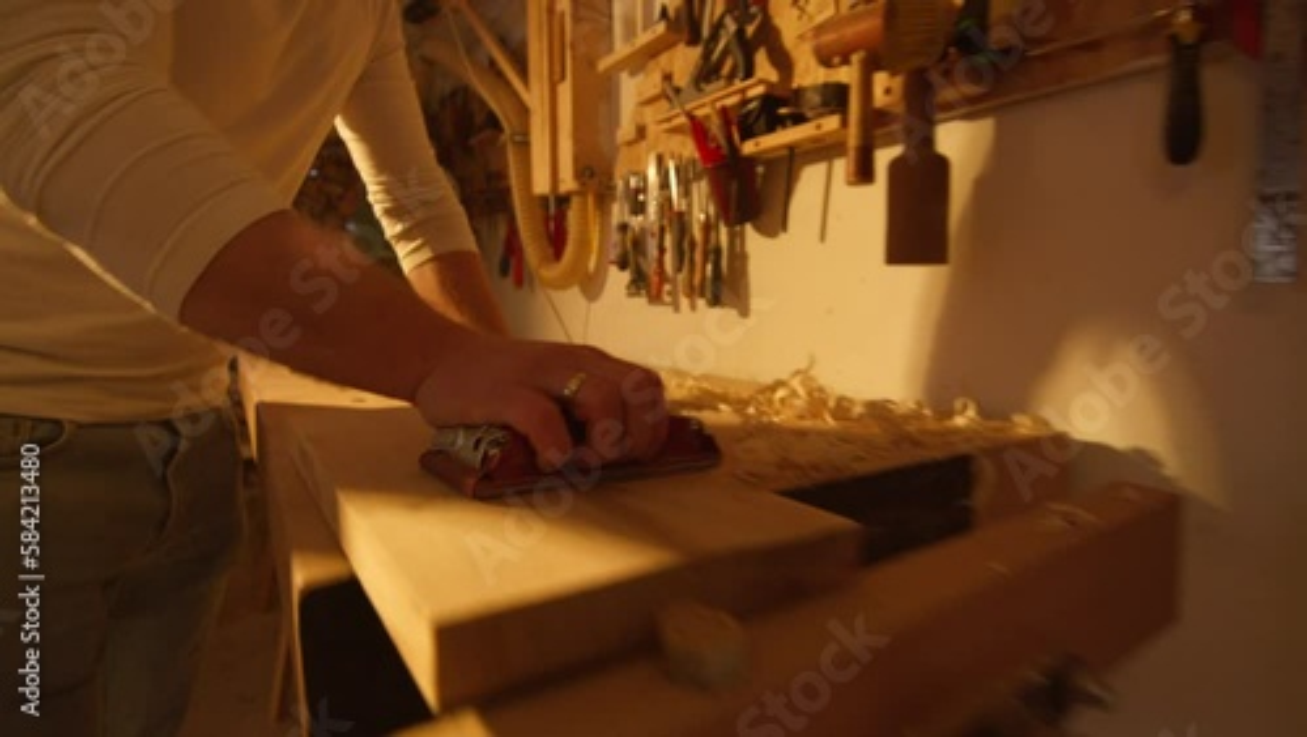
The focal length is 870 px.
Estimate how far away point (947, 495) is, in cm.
76.9
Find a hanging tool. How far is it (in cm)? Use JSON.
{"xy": [918, 184], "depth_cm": 98.5}
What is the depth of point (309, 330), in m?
0.49
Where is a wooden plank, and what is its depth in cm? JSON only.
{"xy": [545, 555], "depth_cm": 46.9}
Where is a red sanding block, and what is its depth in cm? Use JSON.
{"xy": [518, 461], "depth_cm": 54.7}
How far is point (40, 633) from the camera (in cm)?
71.0
